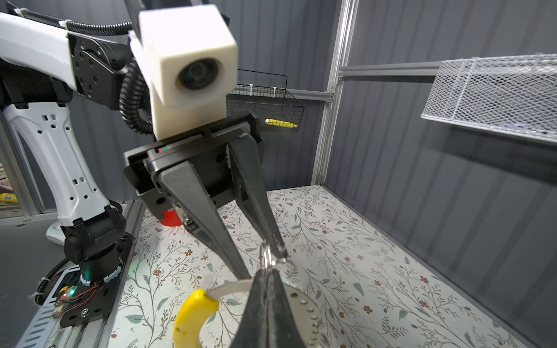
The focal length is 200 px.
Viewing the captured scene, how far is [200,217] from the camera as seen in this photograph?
117 mm

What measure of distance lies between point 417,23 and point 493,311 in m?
0.68

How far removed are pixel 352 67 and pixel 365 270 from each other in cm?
63.8

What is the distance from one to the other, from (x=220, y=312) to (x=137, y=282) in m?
0.19

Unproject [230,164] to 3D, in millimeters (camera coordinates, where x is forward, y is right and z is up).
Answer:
(157, -30, 4)

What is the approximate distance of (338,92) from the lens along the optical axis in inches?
31.89

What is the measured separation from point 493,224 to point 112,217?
802mm

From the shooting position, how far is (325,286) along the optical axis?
1.461 ft

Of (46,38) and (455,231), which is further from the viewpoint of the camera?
(455,231)

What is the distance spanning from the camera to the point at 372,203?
2.334 feet

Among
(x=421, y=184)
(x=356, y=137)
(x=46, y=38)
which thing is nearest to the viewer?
(x=46, y=38)

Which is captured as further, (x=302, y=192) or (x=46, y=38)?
(x=302, y=192)

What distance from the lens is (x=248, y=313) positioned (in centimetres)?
6.6

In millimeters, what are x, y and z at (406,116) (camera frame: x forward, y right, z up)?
(577, 409, 148)

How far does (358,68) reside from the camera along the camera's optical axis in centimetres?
69.3

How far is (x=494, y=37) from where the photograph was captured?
40.3 cm

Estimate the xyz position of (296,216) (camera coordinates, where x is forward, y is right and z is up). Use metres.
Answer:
(0.680, 0.098, -0.153)

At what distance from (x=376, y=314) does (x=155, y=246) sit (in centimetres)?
53.6

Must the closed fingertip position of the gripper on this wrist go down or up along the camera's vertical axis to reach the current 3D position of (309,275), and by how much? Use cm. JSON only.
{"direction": "down", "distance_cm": 18.7}

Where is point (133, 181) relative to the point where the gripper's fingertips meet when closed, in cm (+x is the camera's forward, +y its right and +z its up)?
(3.8, -9.0, 4.3)

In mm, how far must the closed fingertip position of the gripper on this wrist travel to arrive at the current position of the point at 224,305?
368

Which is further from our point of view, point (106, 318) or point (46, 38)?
point (106, 318)

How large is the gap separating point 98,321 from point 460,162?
82.6cm

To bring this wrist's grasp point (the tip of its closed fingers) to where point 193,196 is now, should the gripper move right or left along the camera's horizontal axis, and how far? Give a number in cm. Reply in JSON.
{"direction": "left", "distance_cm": 4.5}

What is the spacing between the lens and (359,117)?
0.74 metres

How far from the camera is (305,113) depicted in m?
0.82

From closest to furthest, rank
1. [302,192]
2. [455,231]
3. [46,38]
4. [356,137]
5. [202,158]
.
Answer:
[202,158] < [46,38] < [455,231] < [356,137] < [302,192]
